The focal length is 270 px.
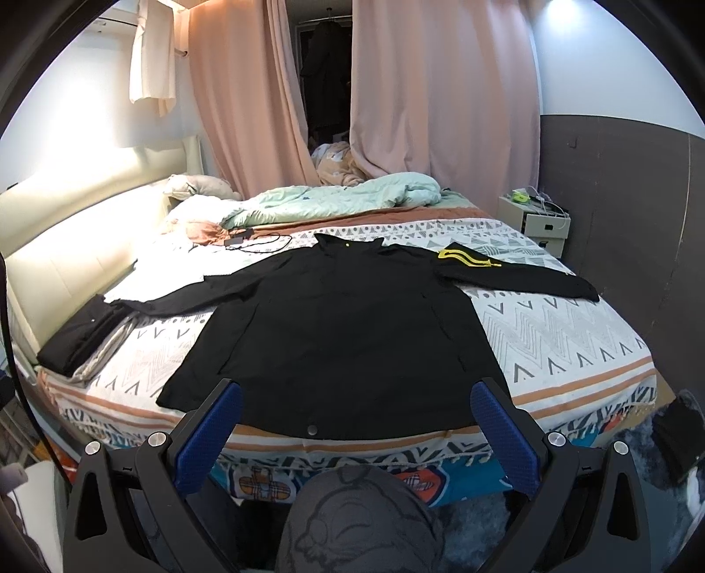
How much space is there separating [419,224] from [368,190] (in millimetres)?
646

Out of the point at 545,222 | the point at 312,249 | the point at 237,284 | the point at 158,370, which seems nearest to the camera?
the point at 158,370

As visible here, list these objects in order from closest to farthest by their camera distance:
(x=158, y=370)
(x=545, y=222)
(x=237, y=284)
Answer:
(x=158, y=370)
(x=237, y=284)
(x=545, y=222)

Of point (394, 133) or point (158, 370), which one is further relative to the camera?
point (394, 133)

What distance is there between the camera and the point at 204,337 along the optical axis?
52.7 cm

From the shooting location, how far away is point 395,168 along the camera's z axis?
164.2cm

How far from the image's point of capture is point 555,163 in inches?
55.18

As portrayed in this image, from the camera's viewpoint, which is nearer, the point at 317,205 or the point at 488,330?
the point at 488,330

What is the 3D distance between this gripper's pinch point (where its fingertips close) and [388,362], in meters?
0.327

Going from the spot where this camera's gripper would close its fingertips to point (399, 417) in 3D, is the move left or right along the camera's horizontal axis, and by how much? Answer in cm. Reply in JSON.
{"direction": "right", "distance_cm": 6.0}

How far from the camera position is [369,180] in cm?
161.4

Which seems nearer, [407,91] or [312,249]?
[312,249]

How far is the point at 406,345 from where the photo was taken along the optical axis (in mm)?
476

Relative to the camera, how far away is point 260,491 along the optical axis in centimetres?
44.6

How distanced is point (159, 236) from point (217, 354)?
1015mm

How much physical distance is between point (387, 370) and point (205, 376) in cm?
32.5

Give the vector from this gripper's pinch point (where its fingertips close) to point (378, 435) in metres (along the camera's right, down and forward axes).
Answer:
(0.029, 0.144, 0.208)

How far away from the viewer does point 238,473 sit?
0.427 m

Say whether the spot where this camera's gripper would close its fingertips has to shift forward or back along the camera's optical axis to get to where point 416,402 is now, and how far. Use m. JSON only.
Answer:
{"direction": "forward", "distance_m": 0.243}

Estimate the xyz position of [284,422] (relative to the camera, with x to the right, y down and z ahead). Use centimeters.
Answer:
(-10.5, 17.4, 36.0)

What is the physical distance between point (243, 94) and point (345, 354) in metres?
1.968

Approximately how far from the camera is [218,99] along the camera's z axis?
4.529 feet

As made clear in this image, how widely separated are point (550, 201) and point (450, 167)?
0.799 m

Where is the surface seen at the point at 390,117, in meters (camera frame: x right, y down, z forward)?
(0.223, -1.232, 1.493)

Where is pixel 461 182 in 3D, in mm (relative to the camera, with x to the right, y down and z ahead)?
(757, -865, 1711)

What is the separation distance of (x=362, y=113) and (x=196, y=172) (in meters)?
1.282

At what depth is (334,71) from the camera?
5.169 ft
